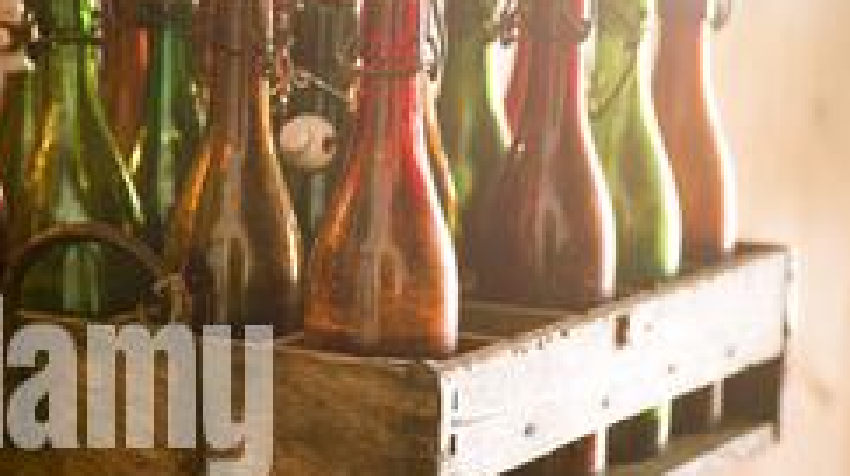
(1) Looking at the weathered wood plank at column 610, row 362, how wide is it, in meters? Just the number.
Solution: 0.06
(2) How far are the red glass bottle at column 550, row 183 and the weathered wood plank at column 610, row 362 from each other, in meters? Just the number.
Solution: 0.11
